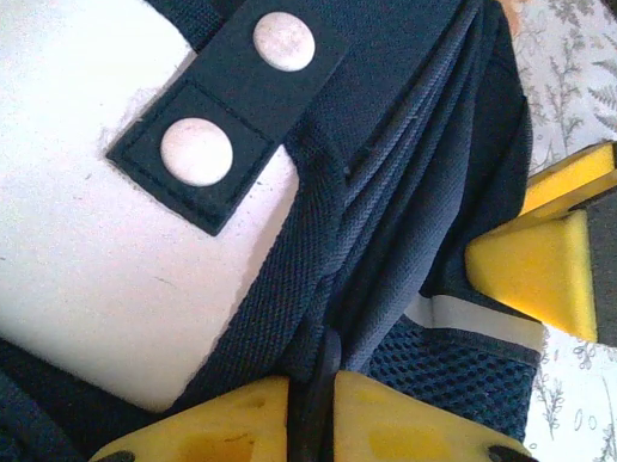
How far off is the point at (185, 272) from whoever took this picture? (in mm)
89 millimeters.
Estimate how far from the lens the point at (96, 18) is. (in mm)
92 millimeters.
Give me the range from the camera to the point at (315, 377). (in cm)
8.7 centimeters.
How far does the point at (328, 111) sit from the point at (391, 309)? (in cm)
4.7 centimeters.
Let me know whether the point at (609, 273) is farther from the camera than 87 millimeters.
Yes.
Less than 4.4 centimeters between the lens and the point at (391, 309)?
No.
